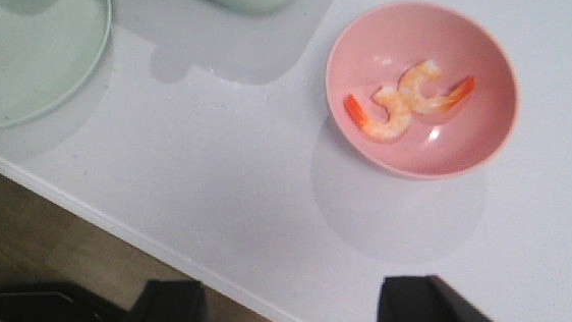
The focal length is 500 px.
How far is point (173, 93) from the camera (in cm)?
38.5
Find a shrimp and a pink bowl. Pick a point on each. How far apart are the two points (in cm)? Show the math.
Shrimp: at (424, 71), depth ≈ 38.4 cm
Pink bowl: at (395, 36), depth ≈ 37.5 cm
Gap in the image plane ≈ 3.5 cm
Depth gap = 38.4 - 37.5 = 0.9 cm
Straight-line distance = √(gap in the image plane² + depth gap²) = √(3.5² + 0.9²) = 3.6 cm
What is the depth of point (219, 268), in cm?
35.4
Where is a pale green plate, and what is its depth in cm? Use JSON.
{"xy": [36, 7], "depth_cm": 38.8}
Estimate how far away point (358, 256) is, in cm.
36.4
